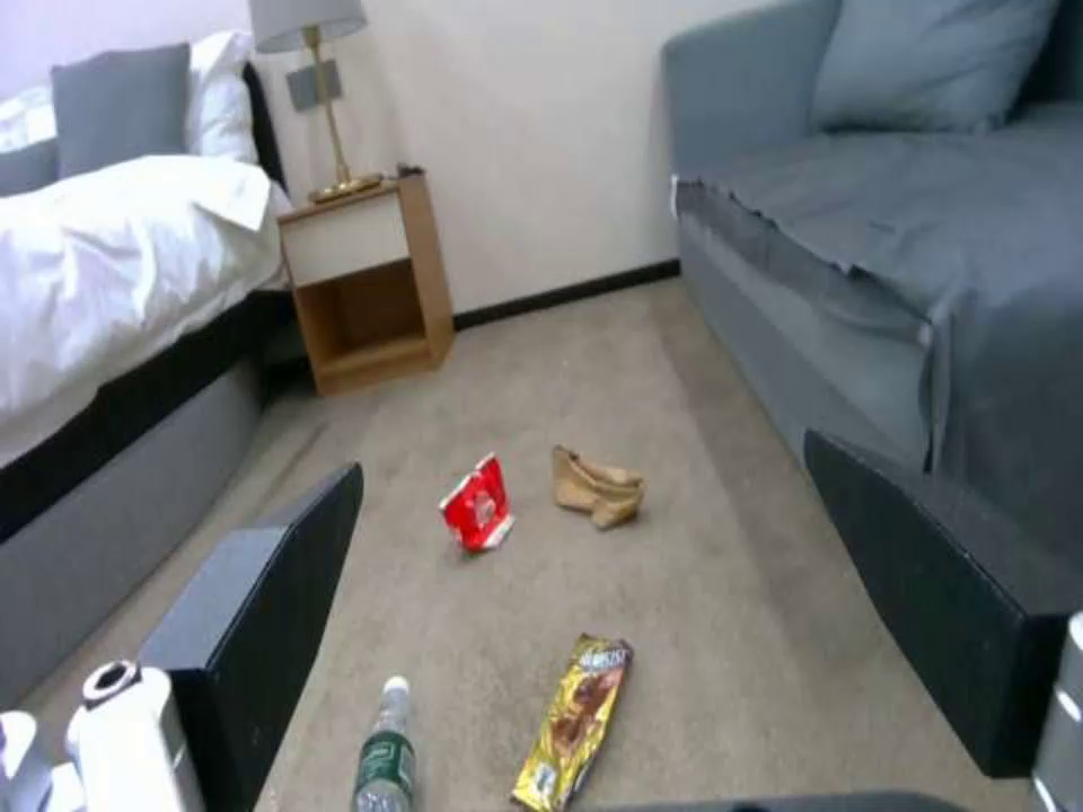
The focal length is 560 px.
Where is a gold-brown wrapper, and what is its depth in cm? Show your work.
Pixel: (565, 748)
Edge pixels: (547, 712), (604, 737)
Size in the image = √((604 - 547)² + (737 - 712)²) = 62 px
Real size ≈ 6.8 cm
Distance from the camera = focal length · real size / size in the image = 560 · 6.8 / 62 = 61.4 cm
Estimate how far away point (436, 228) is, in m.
1.92
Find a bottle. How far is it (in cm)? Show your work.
Pixel: (378, 776)
Edge pixels: (364, 743), (412, 745)
Size in the image = √((412 - 364)² + (745 - 743)²) = 48 px
Real size ≈ 4.9 cm
Distance from the camera = focal length · real size / size in the image = 560 · 4.9 / 48 = 57.2 cm
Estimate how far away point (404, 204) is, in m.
1.63
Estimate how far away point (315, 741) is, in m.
0.67
